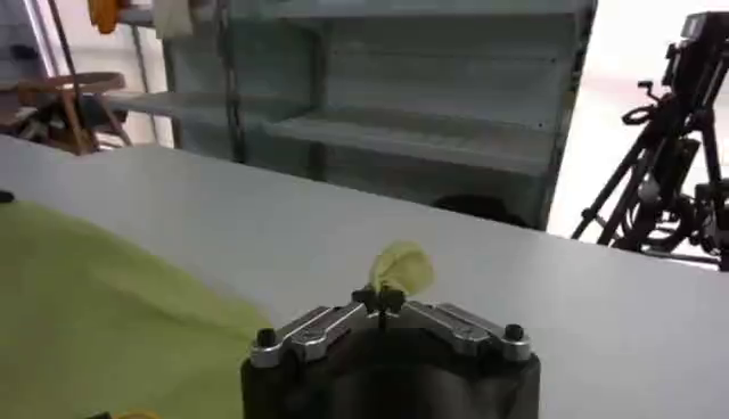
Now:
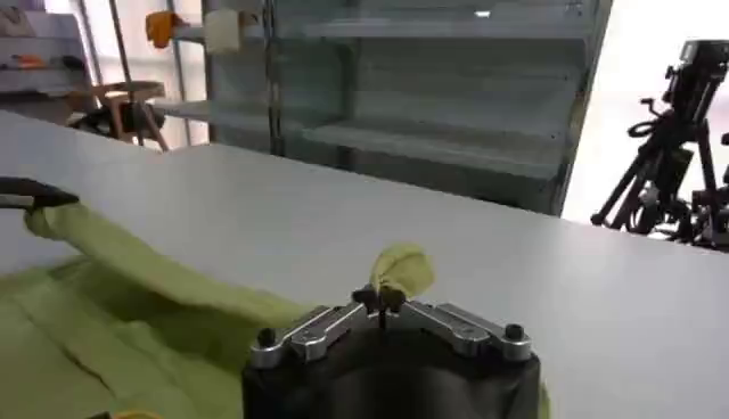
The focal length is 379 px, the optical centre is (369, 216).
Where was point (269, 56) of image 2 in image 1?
[227, 41]
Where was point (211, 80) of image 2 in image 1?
[172, 69]
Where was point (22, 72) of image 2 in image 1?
out of view
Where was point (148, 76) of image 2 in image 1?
[105, 66]
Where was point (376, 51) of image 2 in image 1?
[346, 34]
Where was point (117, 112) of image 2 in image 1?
[72, 106]
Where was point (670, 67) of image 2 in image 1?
[671, 45]
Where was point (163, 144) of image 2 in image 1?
[126, 138]
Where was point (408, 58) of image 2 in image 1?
[381, 41]
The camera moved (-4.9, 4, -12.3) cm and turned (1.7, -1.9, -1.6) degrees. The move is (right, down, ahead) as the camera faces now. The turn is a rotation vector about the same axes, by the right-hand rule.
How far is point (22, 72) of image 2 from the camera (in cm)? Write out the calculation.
Match in image 1: out of view, so can't triangulate
Depth by eye ≈ 299.7 cm
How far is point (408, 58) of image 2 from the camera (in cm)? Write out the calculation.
Match in image 1: (381, 41)
Lens distortion: small
Corrected for the turn = (381, 41) rotated by (-1.7, 1.9, 1.6) degrees = (398, 55)
Shift in x = 398 − 408 = -10 px
Pixels from centre = 398 − 369 = 29 px
Depth = (focal length × move right − pixels from centre × move ahead) ÷ shift = (379 × (-4.9) − 29 × (-12.3)) ÷ (-10) = (-1857.1 − (-356.7)) ÷ (-10) = -1500.4 ÷ (-10) = 150.0 cm
